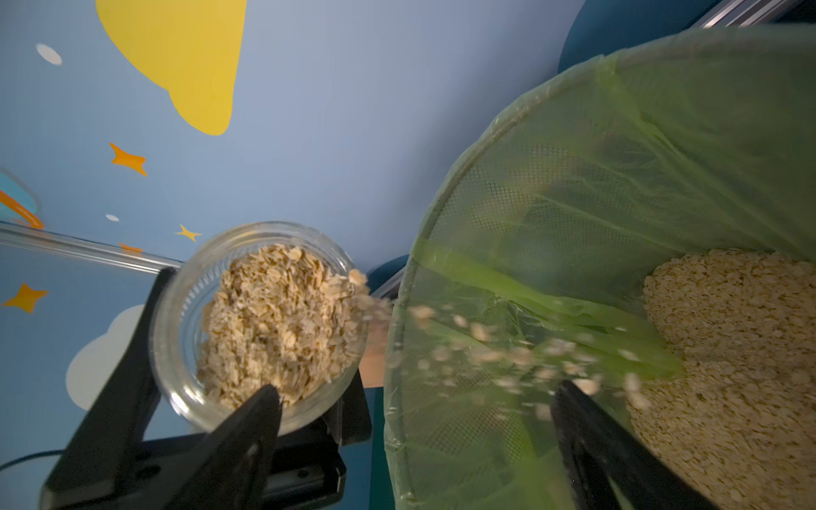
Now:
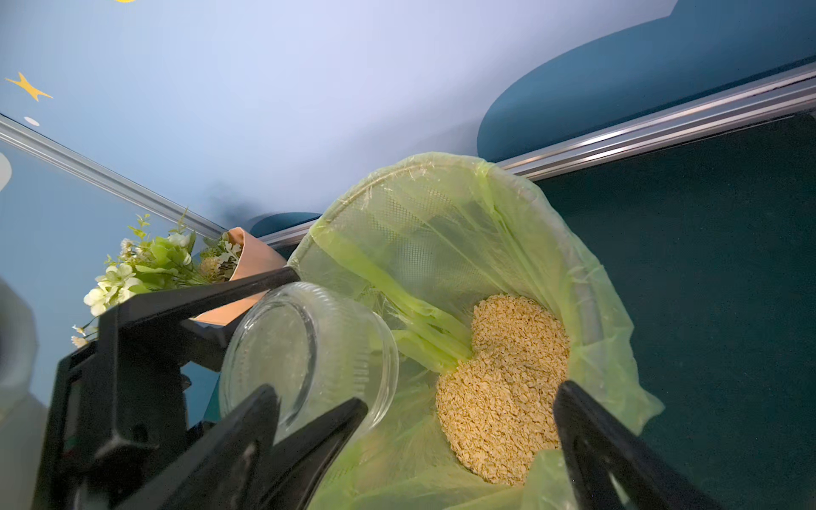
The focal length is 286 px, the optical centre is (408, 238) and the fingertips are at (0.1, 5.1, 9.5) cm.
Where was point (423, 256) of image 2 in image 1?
[547, 242]
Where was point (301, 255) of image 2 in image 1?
[409, 283]
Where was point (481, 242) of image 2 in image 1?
[624, 192]
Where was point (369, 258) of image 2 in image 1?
[483, 264]
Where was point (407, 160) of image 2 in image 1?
[493, 125]
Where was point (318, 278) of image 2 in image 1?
[434, 303]
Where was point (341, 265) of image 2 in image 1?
[454, 281]
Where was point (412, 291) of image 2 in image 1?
[547, 290]
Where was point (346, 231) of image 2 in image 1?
[448, 241]
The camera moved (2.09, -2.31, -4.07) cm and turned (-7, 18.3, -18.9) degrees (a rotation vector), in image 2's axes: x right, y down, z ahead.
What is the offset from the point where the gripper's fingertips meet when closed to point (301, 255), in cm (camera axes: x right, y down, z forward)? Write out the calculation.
In image 1: (409, 283)
Lens distortion: small, but non-square pixels can throw off triangulation
Estimated depth ≈ 28.2 cm
Right of the camera = (x - centre x) * depth / focal length = (301 - 408) * 28.2 / 286 = -10.6 cm
Down from the camera = (y - centre y) * depth / focal length = (255 - 238) * 28.2 / 286 = 1.7 cm
From the fingertips = (right, down, depth) - fingertips = (-10.6, 1.7, 28.2) - (0.1, 5.1, 9.5) = (-10.7, -3.4, 18.7) cm
Between the fingers? no
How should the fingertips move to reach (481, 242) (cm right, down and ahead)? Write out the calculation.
In image 1: (624, 192)
Lens distortion: small
Corrected for the turn = (624, 192) rotated by (7, -18.3, 18.9) degrees = (516, 215)
Shift in x = 516 - 481 = 35 px
Pixels from centre = 516 - 408 = 108 px
Depth = (focal length * move right - pixels from centre * move ahead) / shift = (286 * 2.09 - 108 * (-4.07)) / 35 = (597.74 - (-439.56)) / 35 = 1037.3 / 35 = 29.6 cm
Right of the camera = (x - centre x) * depth / focal length = (481 - 408) * 29.6 / 286 = 7.6 cm
Down from the camera = (y - centre y) * depth / focal length = (242 - 238) * 29.6 / 286 = 0.4 cm
From the fingertips = (right, down, depth) - fingertips = (7.6, 0.4, 29.6) - (0.1, 5.1, 9.5) = (7.5, -4.7, 20.1) cm
Between the fingers? no
